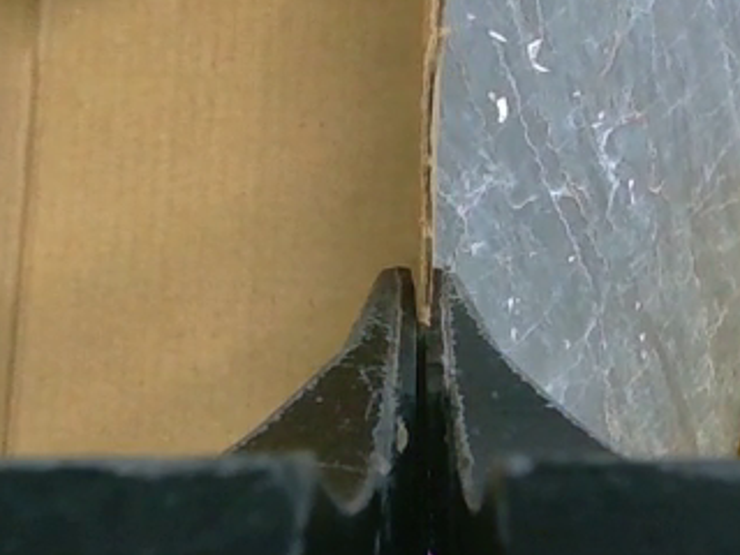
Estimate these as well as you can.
The side wall at pixel (163, 135) appears at a camera distance of 19.5 cm.
The range offset of the point at (558, 382) beyond the point at (213, 213) is 12.8 cm.
The distance from the side wall at pixel (163, 135) to the point at (623, 341) is 21.0 cm.
A straight line from the point at (213, 213) to the point at (570, 216) would be 15.9 cm long.
Out of the point at (623, 341) and the point at (260, 239), closest to the camera is the point at (260, 239).
Compared with the point at (304, 200), the point at (570, 216) is farther from the lens by 12.9 cm.
From the viewpoint of this photo, the point at (514, 142) is 29.3 cm away.
